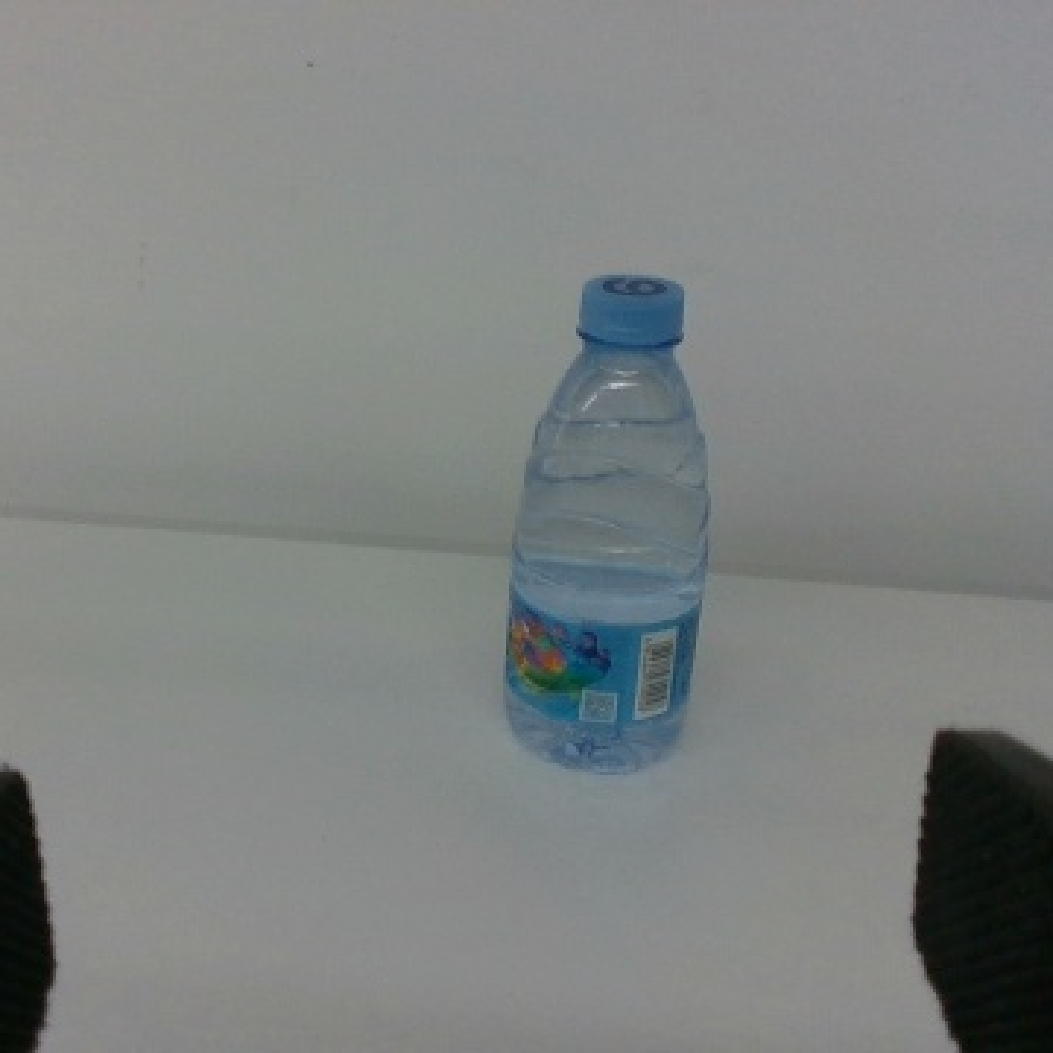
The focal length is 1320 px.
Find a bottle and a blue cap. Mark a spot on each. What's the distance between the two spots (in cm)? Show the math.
Bottle: at (615, 495), depth ≈ 44.2 cm
Blue cap: at (627, 305), depth ≈ 43.4 cm
Offset in the image plane ≈ 6.2 cm
Depth offset = 44.2 - 43.4 = 0.8 cm
Distance = √(offset in the image plane² + depth offset²) = √(6.2² + 0.8²) = 6.3 cm
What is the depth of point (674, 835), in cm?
44.8
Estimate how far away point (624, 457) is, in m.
0.440
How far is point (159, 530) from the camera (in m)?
0.636
